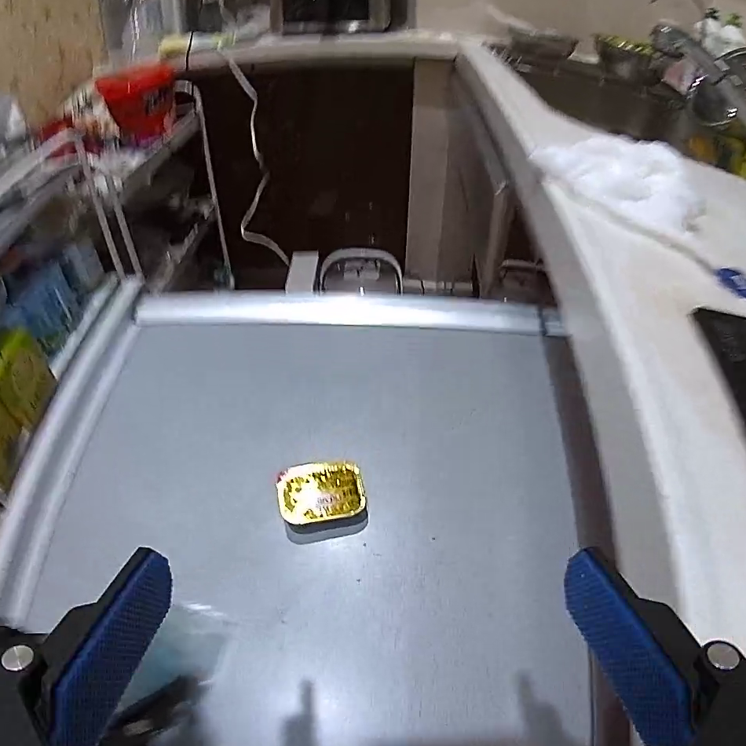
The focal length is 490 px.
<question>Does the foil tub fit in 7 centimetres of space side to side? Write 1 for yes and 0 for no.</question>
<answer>1</answer>
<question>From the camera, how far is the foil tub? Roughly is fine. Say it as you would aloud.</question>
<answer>twenty-seven centimetres</answer>
